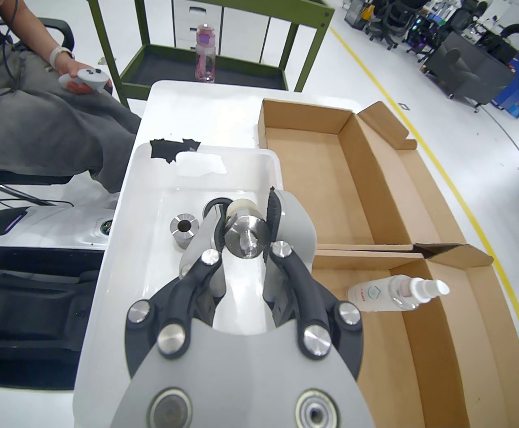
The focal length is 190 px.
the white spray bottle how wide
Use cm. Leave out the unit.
4.1
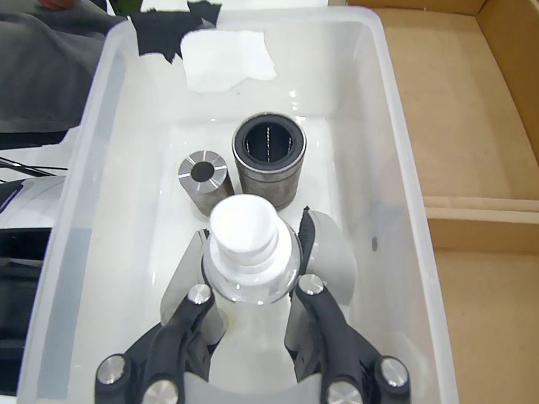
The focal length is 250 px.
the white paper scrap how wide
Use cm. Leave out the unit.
4.5
